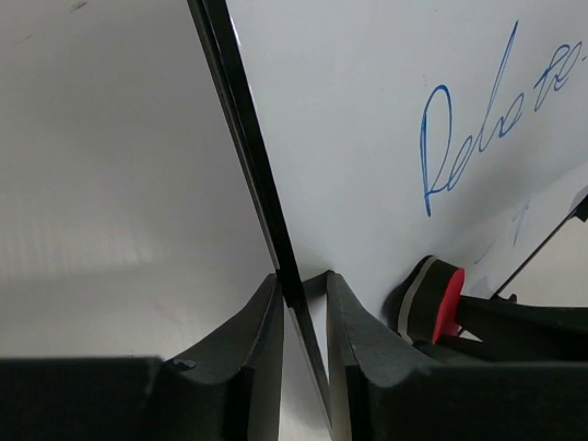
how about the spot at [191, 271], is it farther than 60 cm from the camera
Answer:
No
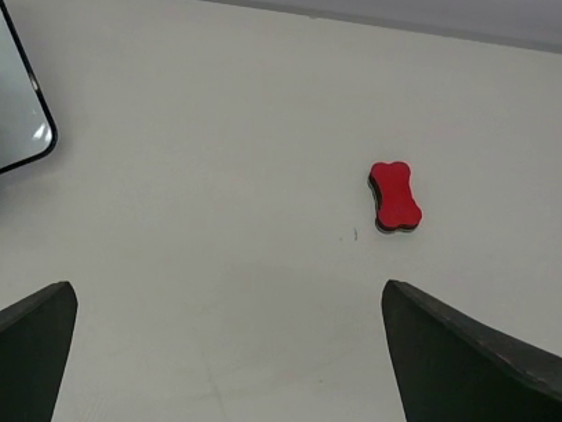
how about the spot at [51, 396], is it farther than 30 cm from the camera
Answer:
No
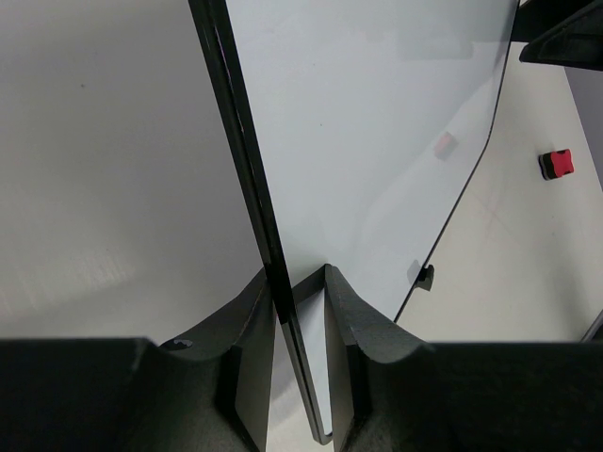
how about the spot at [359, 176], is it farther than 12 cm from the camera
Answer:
Yes
